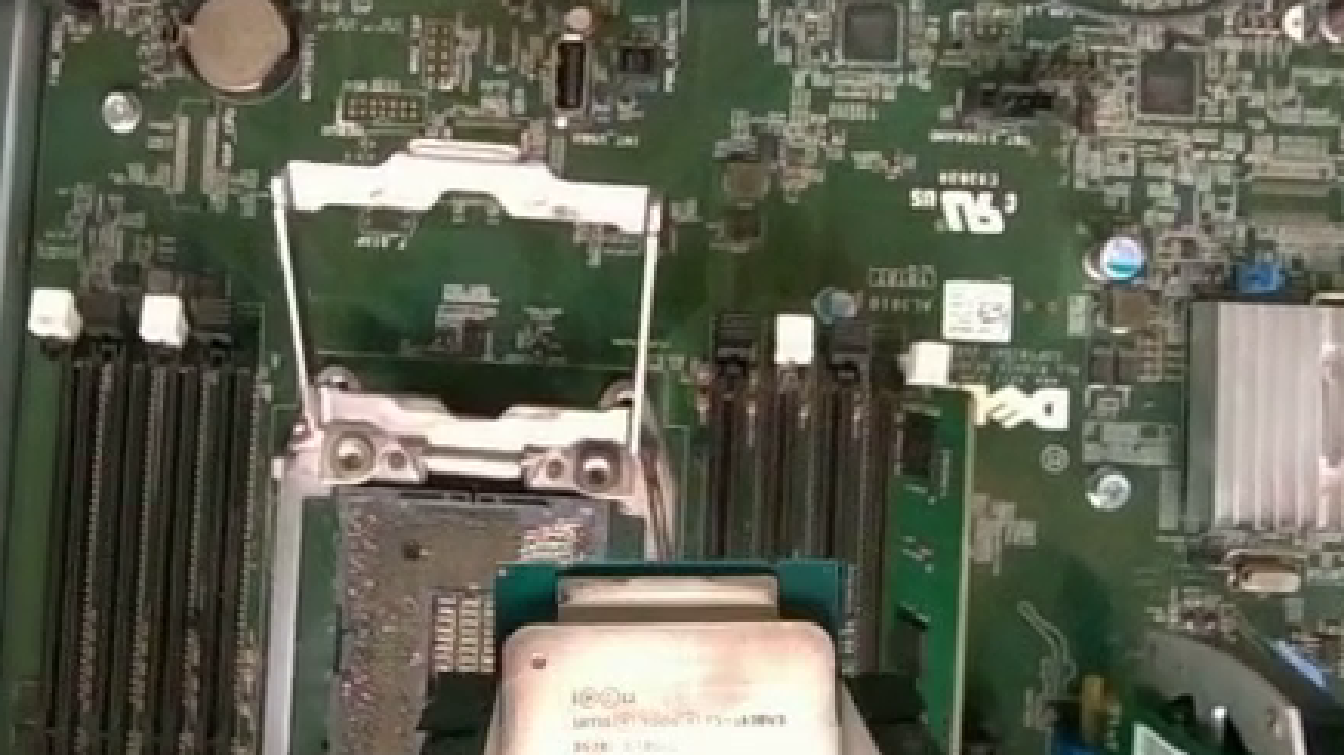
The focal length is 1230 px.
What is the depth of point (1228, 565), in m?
0.23
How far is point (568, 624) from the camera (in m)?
0.16
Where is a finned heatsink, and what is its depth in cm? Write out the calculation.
Pixel: (1317, 411)
Edge pixels: (1319, 531), (1324, 306)
Size in the image = √((1324 − 1319)² + (531 − 306)²) = 225 px
Physical size ≈ 4.1 cm
Depth = focal length × physical size ÷ size in the image = 1230 × 4.1 ÷ 225 = 22.4 cm
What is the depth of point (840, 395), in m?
0.23
